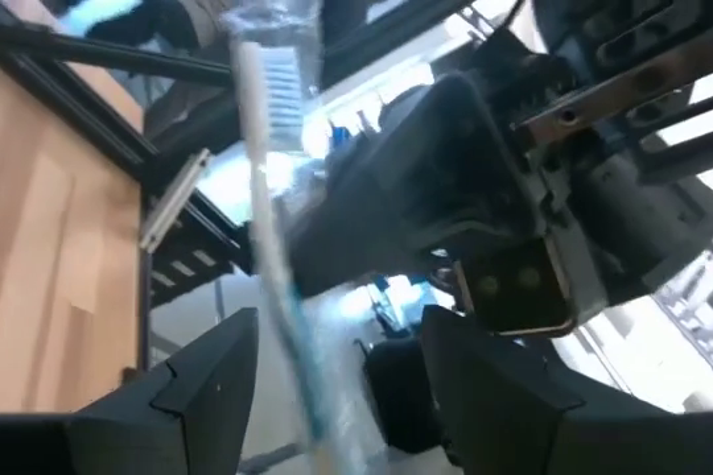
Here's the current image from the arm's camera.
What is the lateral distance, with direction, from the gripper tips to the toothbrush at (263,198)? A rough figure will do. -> Left: 22 millimetres
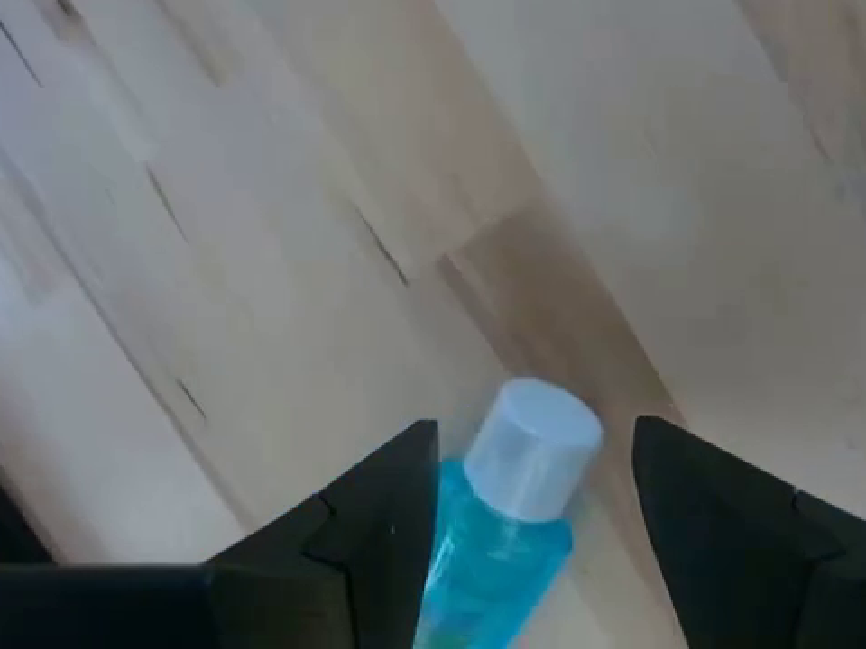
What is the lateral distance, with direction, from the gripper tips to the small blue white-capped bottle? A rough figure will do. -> Left: 6 millimetres
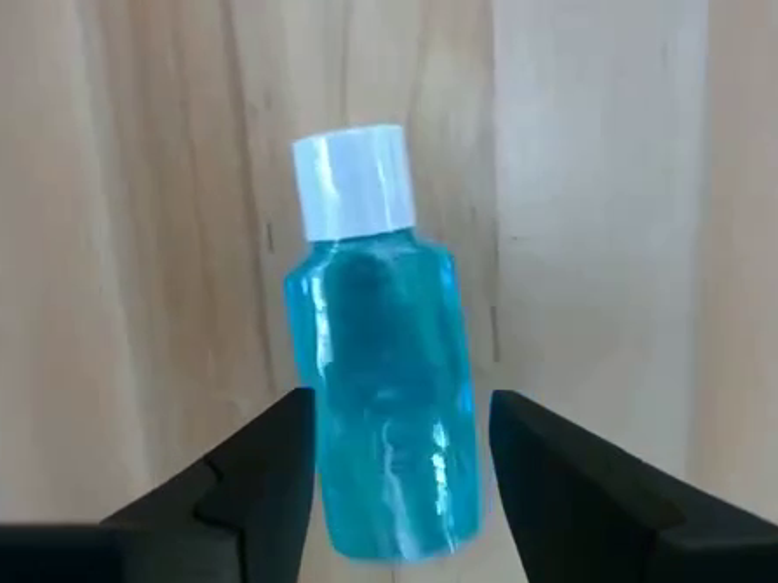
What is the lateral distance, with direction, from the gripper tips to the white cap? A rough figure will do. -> Left: 9 millimetres
